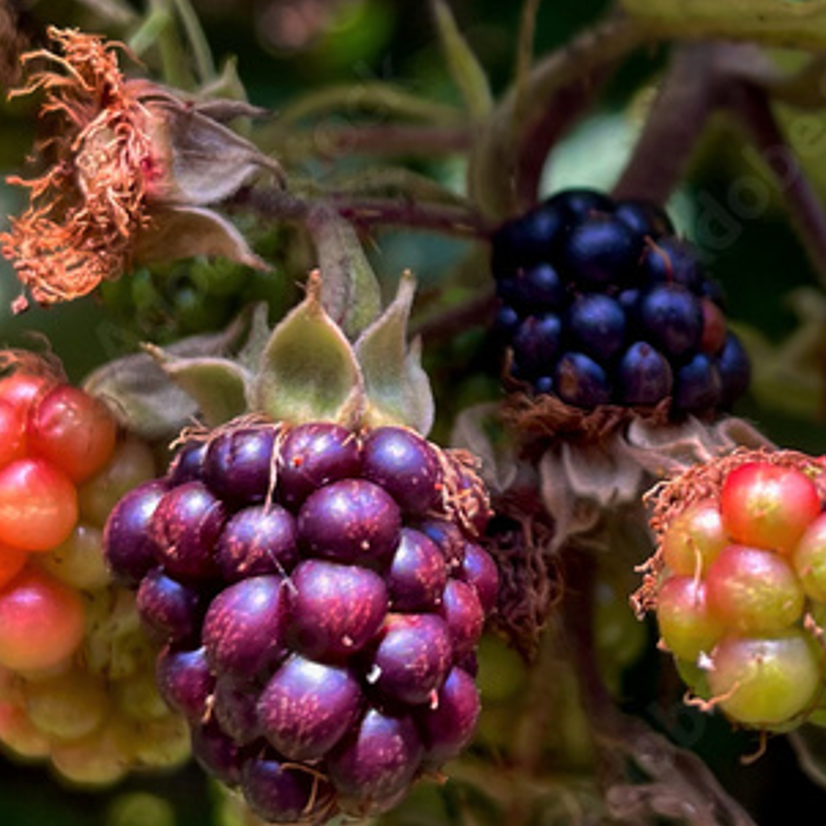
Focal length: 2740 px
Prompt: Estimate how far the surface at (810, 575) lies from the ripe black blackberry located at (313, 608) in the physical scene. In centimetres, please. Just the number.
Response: 2.4

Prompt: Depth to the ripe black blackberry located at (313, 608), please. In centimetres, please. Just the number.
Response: 13.0

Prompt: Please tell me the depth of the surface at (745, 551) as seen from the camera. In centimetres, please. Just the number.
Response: 13.4

